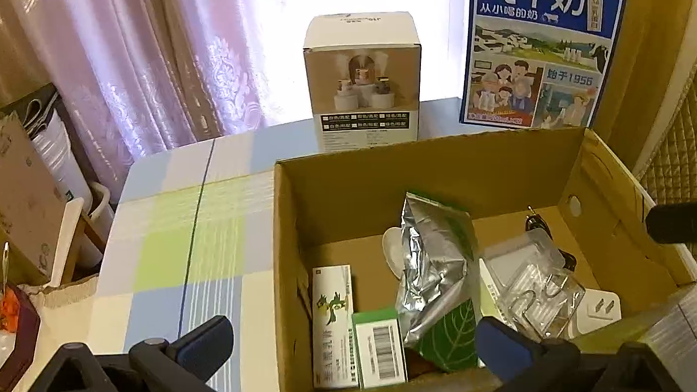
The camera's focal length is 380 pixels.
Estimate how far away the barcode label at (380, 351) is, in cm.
23.3
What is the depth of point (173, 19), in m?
1.00
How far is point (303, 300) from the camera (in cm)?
30.6
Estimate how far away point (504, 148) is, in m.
0.35
